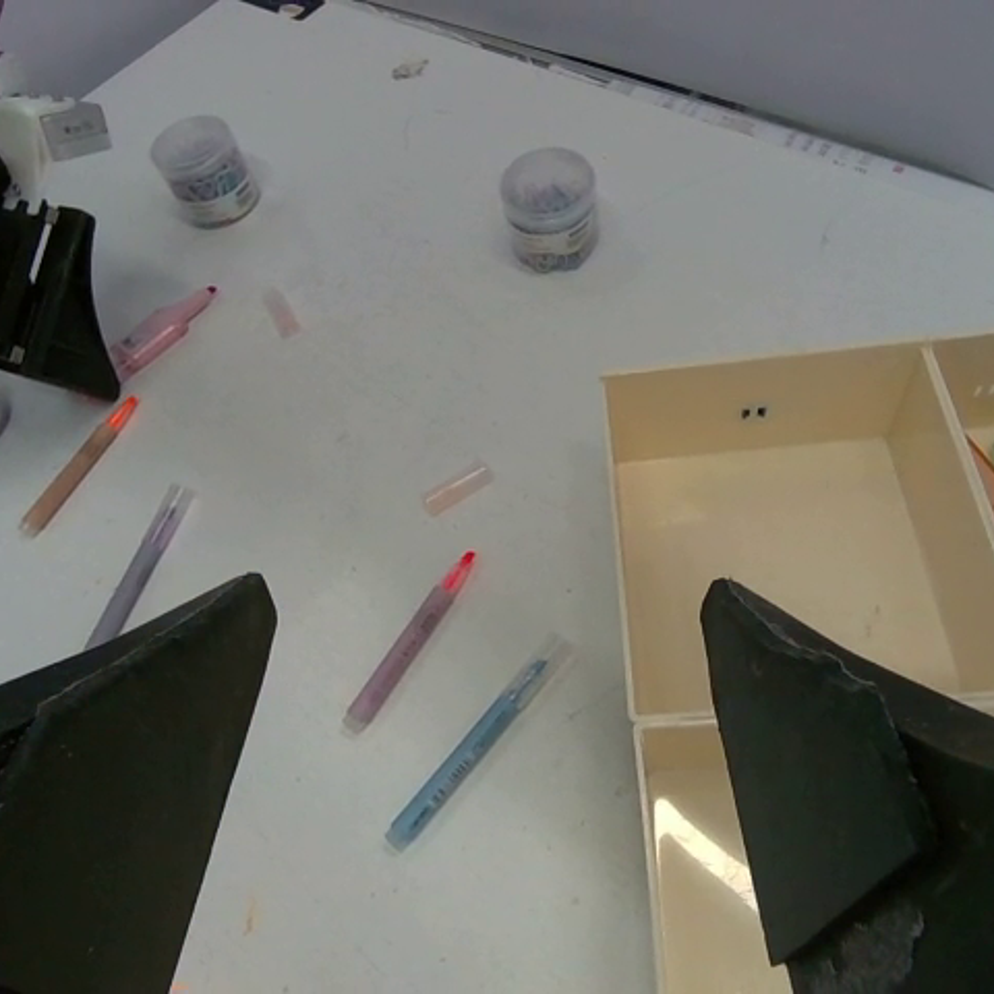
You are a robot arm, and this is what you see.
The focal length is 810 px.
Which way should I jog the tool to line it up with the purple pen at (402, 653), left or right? left
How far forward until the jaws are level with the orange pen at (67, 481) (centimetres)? 24.0 cm
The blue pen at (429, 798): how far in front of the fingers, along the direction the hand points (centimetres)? 4.6 cm
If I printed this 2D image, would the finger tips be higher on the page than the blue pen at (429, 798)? yes
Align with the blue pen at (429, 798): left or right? left
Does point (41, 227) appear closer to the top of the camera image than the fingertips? yes
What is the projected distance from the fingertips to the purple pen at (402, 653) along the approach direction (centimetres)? 11.6 cm
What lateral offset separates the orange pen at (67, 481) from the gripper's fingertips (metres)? left: 0.272 m
